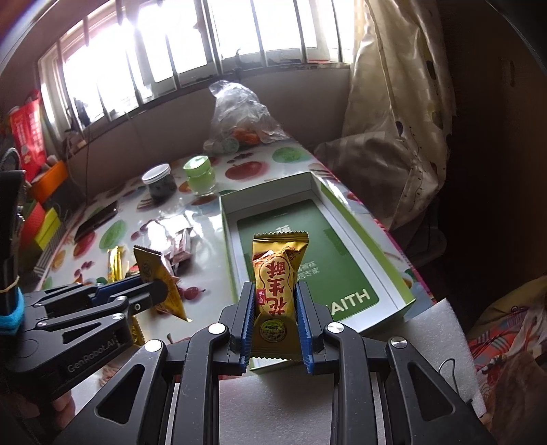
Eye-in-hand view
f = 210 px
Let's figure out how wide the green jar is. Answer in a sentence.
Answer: Measured across, the green jar comes to 0.053 m.
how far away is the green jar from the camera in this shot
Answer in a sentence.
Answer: The green jar appears at a camera distance of 0.358 m.
